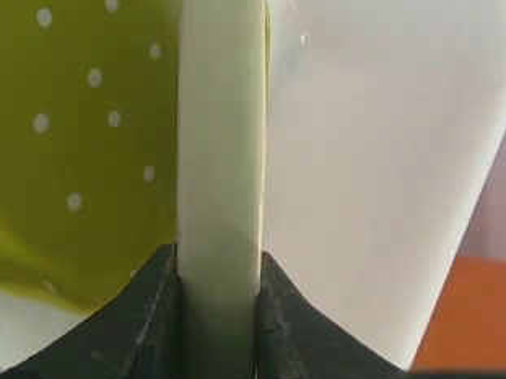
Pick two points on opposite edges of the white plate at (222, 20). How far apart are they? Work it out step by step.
Actual span ≈ 1.5 cm
Edges: (179, 156), (262, 158)
Span in pixels = √((262 − 179)² + (158 − 156)²) = 83 px
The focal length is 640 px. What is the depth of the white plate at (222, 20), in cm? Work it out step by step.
Depth = focal length × actual span / span in pixels = 640 × 1.5 / 83 = 11.6 cm
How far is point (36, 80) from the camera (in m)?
0.23
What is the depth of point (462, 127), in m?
0.33
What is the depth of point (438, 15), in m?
0.34
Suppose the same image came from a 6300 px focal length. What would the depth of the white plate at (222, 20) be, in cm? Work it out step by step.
Depth = focal length × actual span / span in pixels = 6300 × 1.5 / 83 = 113.9 cm
